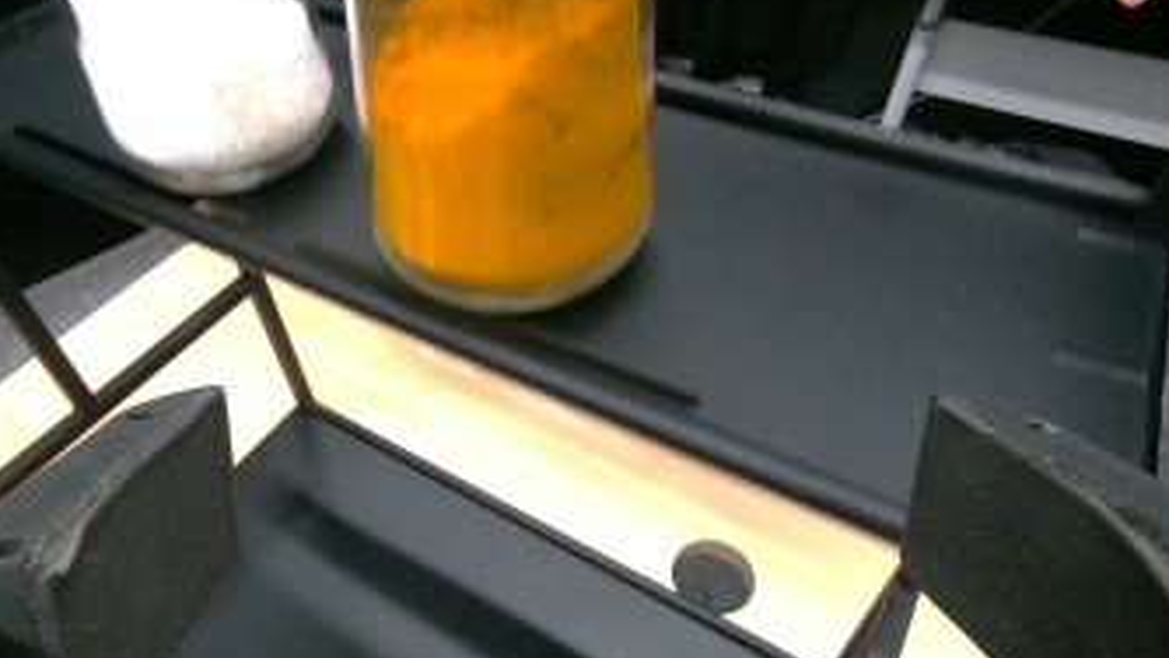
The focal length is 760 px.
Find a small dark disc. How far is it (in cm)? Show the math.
Position in the image: (712, 575)
Edges: (674, 556), (749, 594)
Size in pixels = √((749 - 674)² + (594 - 556)²) = 84 px
Real size ≈ 4.6 cm
Distance = focal length × real size / size in pixels = 760 × 4.6 / 84 = 41.6 cm
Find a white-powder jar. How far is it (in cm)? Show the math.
Position in the image: (197, 61)
Edges: (90, 86), (311, 18)
Size in pixels = √((311 - 90)² + (86 - 18)²) = 231 px
Real size ≈ 6.0 cm
Distance = focal length × real size / size in pixels = 760 × 6.0 / 231 = 19.7 cm
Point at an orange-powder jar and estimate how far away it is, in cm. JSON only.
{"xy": [505, 113], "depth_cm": 13.9}
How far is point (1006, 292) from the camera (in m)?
0.171
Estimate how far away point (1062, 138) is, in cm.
168.5
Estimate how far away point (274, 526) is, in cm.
46.5
